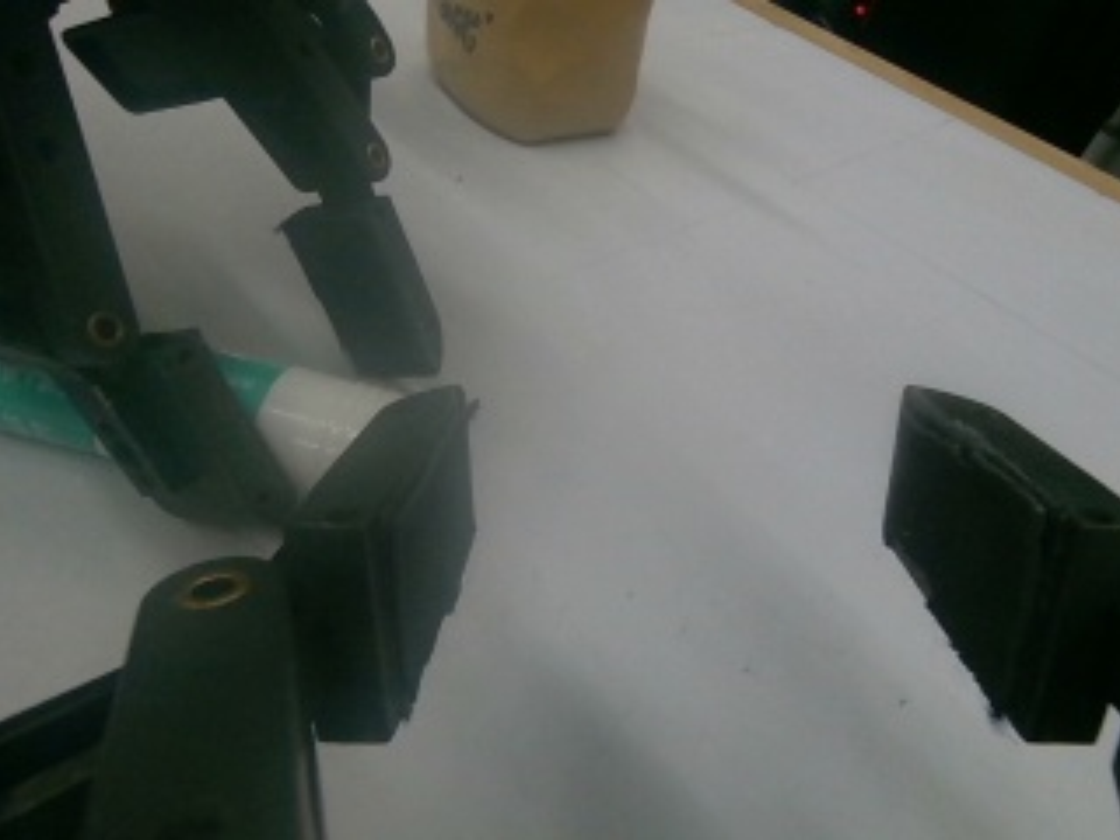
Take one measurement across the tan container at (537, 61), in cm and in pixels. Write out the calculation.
Real size ≈ 7.3 cm
Edge pixels: (435, 71), (635, 71)
Size in pixels = 635 - 435 = 200 px
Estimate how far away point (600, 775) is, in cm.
12.7
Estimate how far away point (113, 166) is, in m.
0.214
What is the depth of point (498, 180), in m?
0.252
